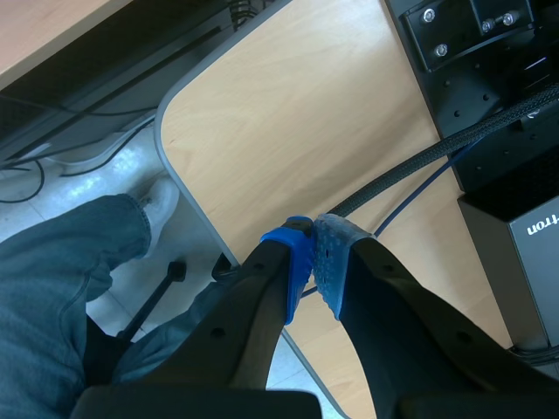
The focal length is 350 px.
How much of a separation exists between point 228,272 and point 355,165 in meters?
0.167

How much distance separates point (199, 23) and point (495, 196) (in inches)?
16.20

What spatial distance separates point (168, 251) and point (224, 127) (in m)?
0.840

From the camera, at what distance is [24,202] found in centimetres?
99.7

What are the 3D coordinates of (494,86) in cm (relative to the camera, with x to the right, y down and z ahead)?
(19.6, -12.0, 31.3)

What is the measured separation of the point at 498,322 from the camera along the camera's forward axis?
0.406 m

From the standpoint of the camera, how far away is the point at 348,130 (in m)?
0.322

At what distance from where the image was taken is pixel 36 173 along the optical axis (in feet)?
3.115

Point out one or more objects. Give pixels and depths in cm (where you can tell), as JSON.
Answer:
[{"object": "shoe", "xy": [162, 196], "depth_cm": 96.6}, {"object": "black cable", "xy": [410, 170]}]

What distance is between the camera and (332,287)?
0.380 feet

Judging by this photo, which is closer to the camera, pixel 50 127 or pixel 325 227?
pixel 325 227

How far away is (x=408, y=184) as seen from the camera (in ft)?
1.128

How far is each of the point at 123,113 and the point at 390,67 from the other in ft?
1.581

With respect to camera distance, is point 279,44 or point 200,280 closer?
point 279,44

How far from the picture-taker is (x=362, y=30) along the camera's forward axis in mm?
297

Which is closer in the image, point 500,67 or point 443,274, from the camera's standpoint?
point 500,67

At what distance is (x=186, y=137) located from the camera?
0.311 meters

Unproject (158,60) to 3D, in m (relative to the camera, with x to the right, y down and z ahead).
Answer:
(-0.177, -0.223, 0.487)
